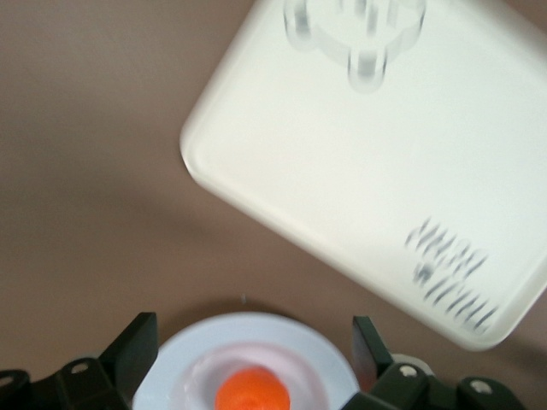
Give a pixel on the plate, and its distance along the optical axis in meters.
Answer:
(183, 362), 0.312 meters

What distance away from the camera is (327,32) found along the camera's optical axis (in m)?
0.29

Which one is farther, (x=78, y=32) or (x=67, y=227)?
(x=67, y=227)

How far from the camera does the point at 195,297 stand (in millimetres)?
327

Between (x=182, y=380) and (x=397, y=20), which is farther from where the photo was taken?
(x=182, y=380)

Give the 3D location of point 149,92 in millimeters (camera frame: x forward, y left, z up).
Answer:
(295, 113, 104)

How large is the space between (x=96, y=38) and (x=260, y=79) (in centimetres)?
14.7

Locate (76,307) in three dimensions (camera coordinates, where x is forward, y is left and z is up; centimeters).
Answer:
(32.3, 19.6, -9.8)

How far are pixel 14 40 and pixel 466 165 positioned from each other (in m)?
0.42

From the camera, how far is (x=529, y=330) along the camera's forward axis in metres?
0.34

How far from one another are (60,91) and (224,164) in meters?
0.16

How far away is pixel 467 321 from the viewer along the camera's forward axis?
1.098 feet

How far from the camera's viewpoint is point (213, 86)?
29.5 cm

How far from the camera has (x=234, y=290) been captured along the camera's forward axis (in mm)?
327

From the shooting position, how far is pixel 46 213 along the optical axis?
308 millimetres

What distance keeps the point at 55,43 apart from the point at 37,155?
0.328ft

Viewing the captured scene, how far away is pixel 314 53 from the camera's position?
0.955ft

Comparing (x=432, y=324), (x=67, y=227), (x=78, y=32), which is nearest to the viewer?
(x=78, y=32)
